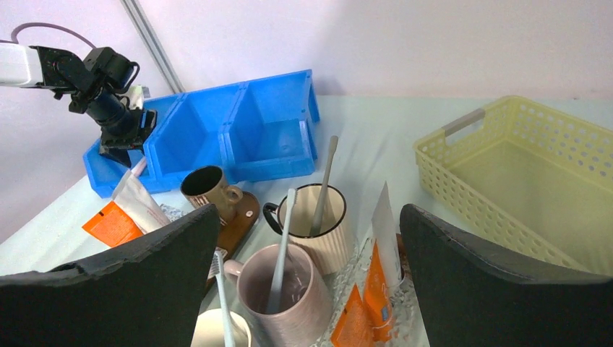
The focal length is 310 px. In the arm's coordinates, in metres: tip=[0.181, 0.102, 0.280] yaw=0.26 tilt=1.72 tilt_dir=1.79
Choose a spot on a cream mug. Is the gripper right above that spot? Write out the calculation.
Cream mug: pixel (328, 246)
Spot straight below the gripper: (350, 319)
Offset right in the image ≈ -0.028 m
Offset up in the image ≈ 0.122 m
Image right, in the arm's axes = (cos(yaw), sin(yaw)) = (cos(0.26), sin(0.26)) = (0.966, 0.257)
Image up, in the arm's axes = (-sin(yaw), cos(yaw)) = (-0.257, 0.966)
Move = offset right · image right + offset up · image up = -0.028 · (0.966, 0.257) + 0.122 · (-0.257, 0.966) = (-0.058, 0.111) m
Goal = tip + move = (0.181, 0.102) + (-0.058, 0.111) = (0.123, 0.213) m
Length of the move = √((-0.058)² + 0.111²) = 0.125 m
Lined up (within 0.02 m)? 0.125 ≥ 0.02, so no
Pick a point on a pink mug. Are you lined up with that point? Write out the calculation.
Pink mug: pixel (296, 325)
Spot straight below the gripper: (350, 319)
Offset right in the image ≈ -0.068 m
Offset up in the image ≈ 0.037 m
Image right, in the arm's axes = (cos(yaw), sin(yaw)) = (cos(0.26), sin(0.26)) = (0.966, 0.257)
Image up, in the arm's axes = (-sin(yaw), cos(yaw)) = (-0.257, 0.966)
Move = offset right · image right + offset up · image up = -0.068 · (0.966, 0.257) + 0.037 · (-0.257, 0.966) = (-0.075, 0.018) m
Goal = tip + move = (0.181, 0.102) + (-0.075, 0.018) = (0.106, 0.120) m
Length of the move = √((-0.075)² + 0.018²) = 0.077 m
Lined up (within 0.02 m)? 0.077 ≥ 0.02, so no
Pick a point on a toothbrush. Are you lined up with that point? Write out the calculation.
Toothbrush: pixel (273, 305)
Spot straight below the gripper: (350, 319)
Offset right in the image ≈ -0.102 m
Offset up in the image ≈ 0.069 m
Image right, in the arm's axes = (cos(yaw), sin(yaw)) = (cos(0.26), sin(0.26)) = (0.966, 0.257)
Image up, in the arm's axes = (-sin(yaw), cos(yaw)) = (-0.257, 0.966)
Move = offset right · image right + offset up · image up = -0.102 · (0.966, 0.257) + 0.069 · (-0.257, 0.966) = (-0.116, 0.040) m
Goal = tip + move = (0.181, 0.102) + (-0.116, 0.040) = (0.065, 0.142) m
Length of the move = √((-0.116)² + 0.040²) = 0.123 m
Lined up (within 0.02 m)? 0.123 ≥ 0.02, so no
